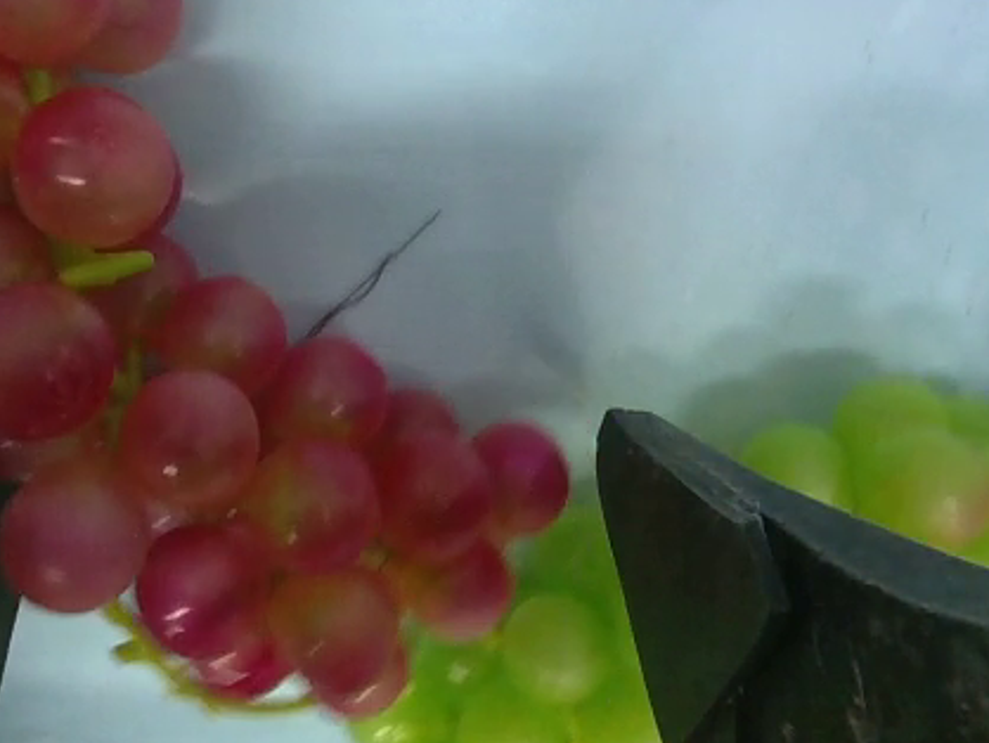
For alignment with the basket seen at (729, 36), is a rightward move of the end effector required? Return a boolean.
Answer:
true
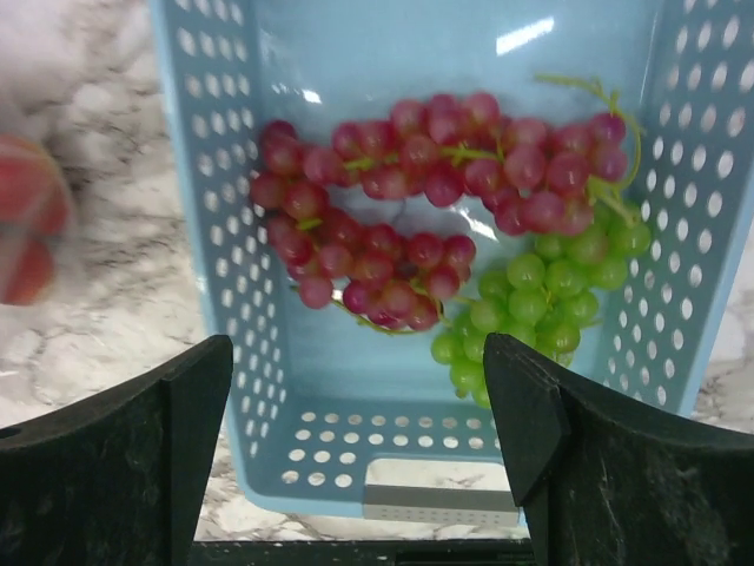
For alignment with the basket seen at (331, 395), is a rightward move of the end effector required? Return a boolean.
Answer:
false
